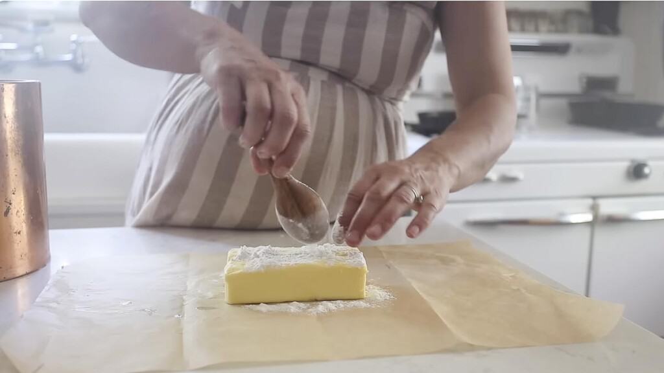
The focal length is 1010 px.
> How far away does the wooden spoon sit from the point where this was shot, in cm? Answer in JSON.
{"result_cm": 91.8}
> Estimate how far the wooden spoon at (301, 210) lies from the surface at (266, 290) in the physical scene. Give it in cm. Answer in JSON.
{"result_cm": 10.0}
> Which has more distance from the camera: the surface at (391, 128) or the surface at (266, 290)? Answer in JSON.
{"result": "surface at (391, 128)"}
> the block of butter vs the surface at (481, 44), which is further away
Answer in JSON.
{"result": "surface at (481, 44)"}
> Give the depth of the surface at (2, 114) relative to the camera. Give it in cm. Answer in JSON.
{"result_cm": 87.1}
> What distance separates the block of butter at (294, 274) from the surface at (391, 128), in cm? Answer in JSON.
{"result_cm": 36.4}
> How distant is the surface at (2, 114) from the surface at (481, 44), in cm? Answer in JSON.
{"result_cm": 53.2}
